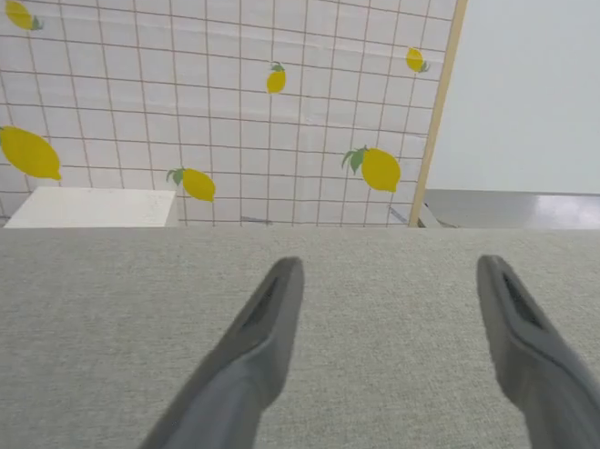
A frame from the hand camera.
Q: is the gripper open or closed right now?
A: it's open.
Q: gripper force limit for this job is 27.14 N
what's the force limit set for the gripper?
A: 27.14 N
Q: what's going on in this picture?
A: two dark gripper fingers point at a plain grey textured surface, with a white grid-patterned backdrop with yellow lemons on it behind.
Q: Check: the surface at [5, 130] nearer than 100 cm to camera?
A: yes
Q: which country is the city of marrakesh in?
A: morocco
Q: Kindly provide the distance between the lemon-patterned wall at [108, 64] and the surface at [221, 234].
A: 52.6 cm
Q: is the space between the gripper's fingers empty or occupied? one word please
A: empty
